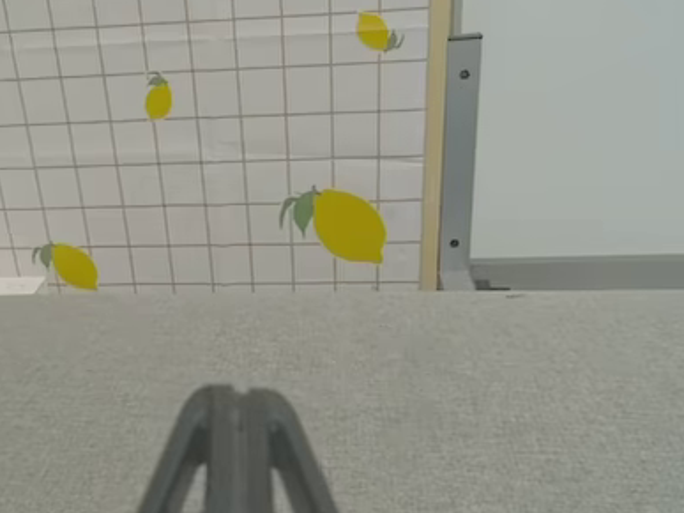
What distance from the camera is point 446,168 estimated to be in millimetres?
1031

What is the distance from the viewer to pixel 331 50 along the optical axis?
0.933 metres

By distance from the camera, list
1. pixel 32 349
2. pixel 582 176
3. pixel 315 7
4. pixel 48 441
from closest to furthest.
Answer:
1. pixel 48 441
2. pixel 32 349
3. pixel 315 7
4. pixel 582 176

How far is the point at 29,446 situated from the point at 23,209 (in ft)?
2.366

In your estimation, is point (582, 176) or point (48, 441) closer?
point (48, 441)

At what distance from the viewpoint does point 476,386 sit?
0.401 metres

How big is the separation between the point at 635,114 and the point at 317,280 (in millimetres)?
432

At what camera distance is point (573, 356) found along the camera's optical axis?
43.0cm

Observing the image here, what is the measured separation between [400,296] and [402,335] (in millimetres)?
54

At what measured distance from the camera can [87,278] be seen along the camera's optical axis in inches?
41.33

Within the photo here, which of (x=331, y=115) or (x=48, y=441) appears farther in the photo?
(x=331, y=115)

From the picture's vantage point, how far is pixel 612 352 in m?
0.433

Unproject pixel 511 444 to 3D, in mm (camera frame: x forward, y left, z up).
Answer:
(357, -67, -76)

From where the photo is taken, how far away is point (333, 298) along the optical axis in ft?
1.645

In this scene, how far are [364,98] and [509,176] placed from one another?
0.941 ft

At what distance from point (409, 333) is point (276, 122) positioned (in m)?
0.555

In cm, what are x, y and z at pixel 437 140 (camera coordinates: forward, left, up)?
(97.1, -9.9, 12.1)

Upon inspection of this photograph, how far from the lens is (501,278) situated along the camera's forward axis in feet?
4.001

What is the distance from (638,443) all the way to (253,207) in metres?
0.692

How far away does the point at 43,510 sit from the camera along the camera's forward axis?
1.025ft

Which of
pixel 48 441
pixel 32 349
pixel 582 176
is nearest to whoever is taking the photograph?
pixel 48 441

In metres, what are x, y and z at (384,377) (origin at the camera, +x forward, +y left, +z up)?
(0.407, -0.019, -0.057)
